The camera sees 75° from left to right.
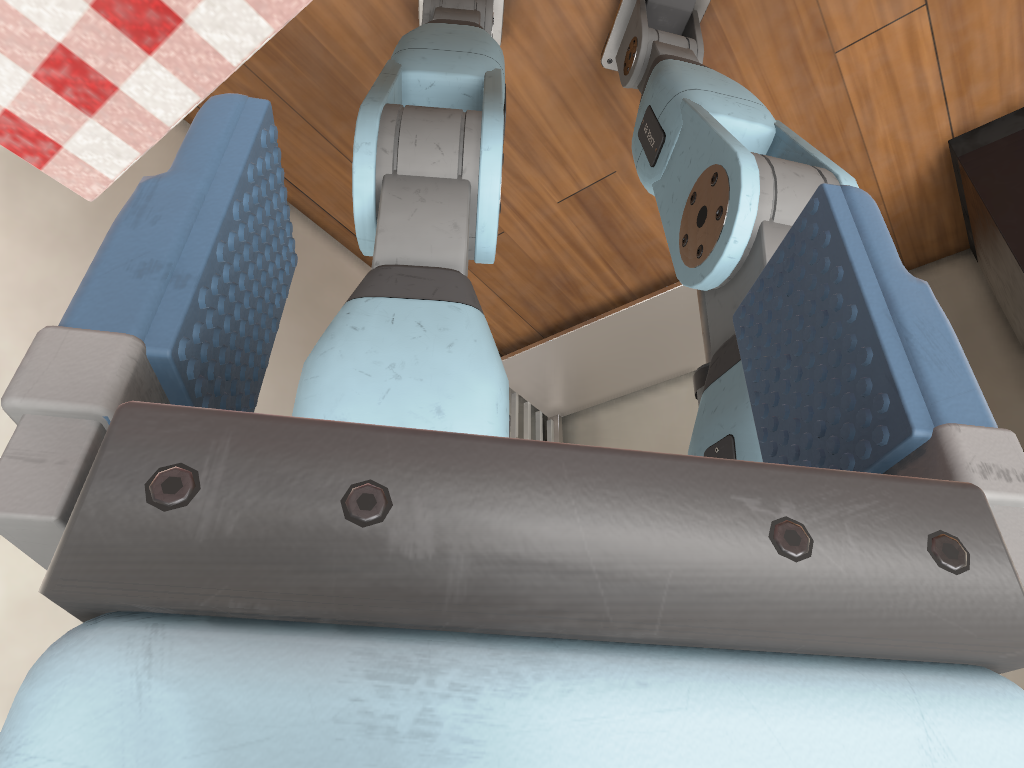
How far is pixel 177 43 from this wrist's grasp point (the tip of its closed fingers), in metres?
0.227

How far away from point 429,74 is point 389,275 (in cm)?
28.2

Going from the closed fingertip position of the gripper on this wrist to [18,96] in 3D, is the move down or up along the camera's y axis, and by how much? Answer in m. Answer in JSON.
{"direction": "up", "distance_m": 0.095}

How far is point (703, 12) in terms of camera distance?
97.2 cm

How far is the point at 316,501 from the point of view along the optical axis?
6.3 centimetres

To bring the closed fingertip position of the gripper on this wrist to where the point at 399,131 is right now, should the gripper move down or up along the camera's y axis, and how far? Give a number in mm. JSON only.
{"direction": "up", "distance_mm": 167}

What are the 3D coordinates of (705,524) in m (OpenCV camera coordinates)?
(0.020, 0.014, 0.068)

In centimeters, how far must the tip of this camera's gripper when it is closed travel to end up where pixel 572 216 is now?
124.4

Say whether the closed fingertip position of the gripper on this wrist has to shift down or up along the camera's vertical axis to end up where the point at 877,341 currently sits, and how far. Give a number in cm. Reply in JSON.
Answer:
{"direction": "down", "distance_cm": 2.4}

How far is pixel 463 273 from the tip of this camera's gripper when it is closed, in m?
0.365

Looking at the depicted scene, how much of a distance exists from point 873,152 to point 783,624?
136.9 cm

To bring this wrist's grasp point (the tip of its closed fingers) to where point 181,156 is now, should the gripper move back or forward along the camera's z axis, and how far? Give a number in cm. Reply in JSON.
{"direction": "back", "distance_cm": 3.2}

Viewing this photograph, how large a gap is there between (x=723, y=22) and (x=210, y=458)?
1151 millimetres

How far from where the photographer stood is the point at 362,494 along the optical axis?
6.3 cm

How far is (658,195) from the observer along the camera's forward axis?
28.43 inches

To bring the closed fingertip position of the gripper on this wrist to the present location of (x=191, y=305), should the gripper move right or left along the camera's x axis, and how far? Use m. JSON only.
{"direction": "left", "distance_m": 0.045}

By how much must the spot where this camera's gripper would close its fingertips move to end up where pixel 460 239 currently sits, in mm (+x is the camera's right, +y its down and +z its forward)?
(-44, -78, 370)

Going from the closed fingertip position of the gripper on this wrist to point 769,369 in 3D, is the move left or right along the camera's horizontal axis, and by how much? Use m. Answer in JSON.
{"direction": "right", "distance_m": 0.045}

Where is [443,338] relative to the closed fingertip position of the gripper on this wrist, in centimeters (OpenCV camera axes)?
(-4.9, 0.2, 29.4)

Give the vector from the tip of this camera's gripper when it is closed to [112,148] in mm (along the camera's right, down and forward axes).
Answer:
(-193, -80, 183)
